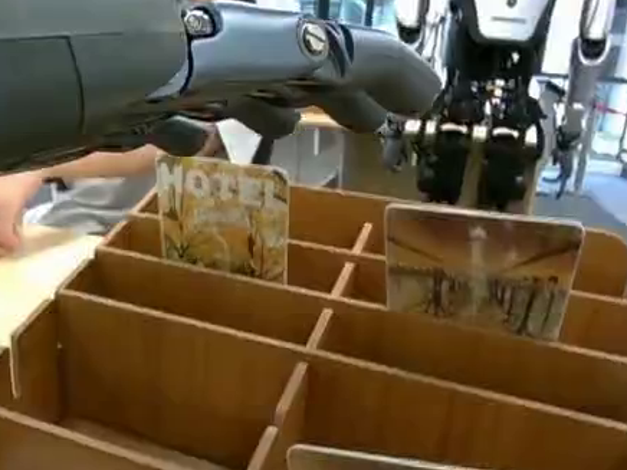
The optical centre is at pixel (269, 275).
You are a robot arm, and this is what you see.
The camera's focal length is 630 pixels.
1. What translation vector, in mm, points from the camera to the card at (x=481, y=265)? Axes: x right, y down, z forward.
61, -3, 181
